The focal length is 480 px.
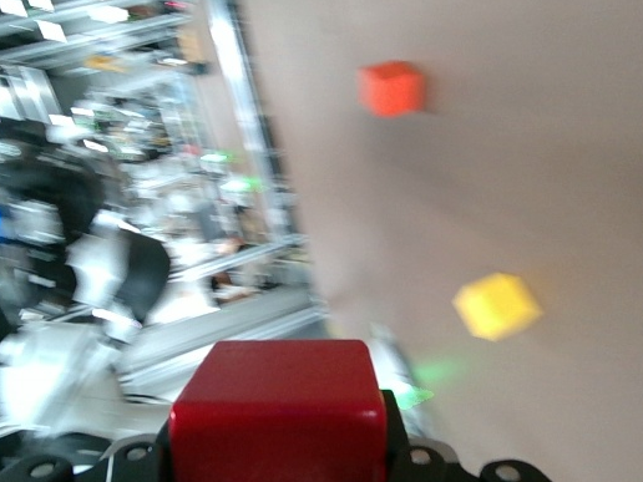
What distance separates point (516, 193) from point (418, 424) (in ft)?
2.31

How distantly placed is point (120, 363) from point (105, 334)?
3.3cm

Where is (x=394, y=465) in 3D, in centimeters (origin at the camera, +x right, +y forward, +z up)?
(1.7, 11.2, -5.2)

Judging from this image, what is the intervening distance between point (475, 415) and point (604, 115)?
1.809 ft

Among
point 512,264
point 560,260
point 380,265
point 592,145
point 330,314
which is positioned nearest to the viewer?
point 592,145

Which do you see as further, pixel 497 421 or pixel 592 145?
pixel 497 421

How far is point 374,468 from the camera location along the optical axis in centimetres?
11.8

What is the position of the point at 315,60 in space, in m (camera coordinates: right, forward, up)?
(-0.011, 0.924, 0.348)

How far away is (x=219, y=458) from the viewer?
0.389ft

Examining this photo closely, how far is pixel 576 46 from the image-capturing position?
35.3cm

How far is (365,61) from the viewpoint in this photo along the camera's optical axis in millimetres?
710

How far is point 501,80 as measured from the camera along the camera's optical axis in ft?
1.46

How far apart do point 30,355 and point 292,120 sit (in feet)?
3.11

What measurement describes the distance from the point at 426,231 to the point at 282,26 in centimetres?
62.8

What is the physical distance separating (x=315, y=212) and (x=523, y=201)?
0.91 meters

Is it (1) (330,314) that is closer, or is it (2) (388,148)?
(2) (388,148)

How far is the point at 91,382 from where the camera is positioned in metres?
0.42

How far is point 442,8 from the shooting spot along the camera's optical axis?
1.607ft

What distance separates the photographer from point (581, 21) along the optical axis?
0.34 meters

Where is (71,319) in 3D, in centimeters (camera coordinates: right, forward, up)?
(-21.4, 41.2, -6.7)

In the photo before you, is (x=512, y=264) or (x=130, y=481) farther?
(x=512, y=264)

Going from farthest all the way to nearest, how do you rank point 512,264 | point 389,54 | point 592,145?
1. point 389,54
2. point 512,264
3. point 592,145

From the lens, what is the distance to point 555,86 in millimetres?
385
